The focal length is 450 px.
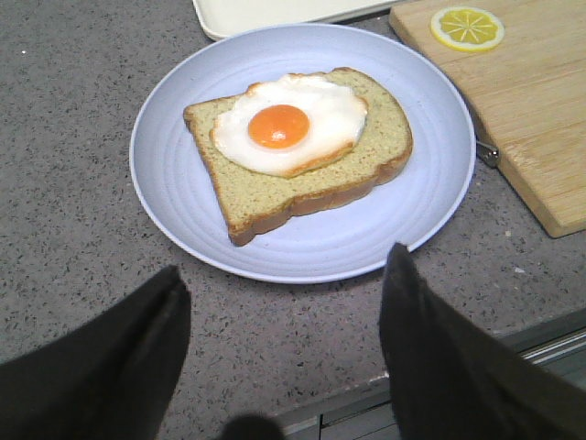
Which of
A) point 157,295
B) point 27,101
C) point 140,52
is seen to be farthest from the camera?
point 140,52

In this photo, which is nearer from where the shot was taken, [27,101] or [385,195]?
[385,195]

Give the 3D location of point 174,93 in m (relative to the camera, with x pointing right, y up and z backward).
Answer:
(-0.090, 0.080, -0.339)

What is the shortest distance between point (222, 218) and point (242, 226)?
29 mm

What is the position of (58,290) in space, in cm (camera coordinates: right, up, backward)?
(-14.2, -5.4, -27.3)

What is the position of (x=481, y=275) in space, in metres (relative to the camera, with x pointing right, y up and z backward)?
(0.111, -0.045, -0.267)

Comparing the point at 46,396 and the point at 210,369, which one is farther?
the point at 210,369

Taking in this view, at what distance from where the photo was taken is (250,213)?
0.271 meters

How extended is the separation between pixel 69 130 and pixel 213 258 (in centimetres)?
18.4

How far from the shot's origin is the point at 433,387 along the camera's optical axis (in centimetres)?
8.7

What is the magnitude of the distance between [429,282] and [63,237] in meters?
0.233

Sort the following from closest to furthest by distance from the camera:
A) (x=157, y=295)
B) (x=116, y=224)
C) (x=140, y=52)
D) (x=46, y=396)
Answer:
(x=46, y=396), (x=157, y=295), (x=116, y=224), (x=140, y=52)

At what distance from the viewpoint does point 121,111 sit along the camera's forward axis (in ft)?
1.183

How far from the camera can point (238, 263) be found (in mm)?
261

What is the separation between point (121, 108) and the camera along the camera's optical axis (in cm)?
36.2

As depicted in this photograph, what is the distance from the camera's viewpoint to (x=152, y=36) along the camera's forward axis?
1.364ft

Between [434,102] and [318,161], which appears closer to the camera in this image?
[318,161]

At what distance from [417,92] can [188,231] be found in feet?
0.637

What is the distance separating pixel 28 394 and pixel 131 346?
2.0 cm

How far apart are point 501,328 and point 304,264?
114 mm

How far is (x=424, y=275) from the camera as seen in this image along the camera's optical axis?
0.882 feet

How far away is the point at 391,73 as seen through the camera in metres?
0.347

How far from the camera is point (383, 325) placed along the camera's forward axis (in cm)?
11.4
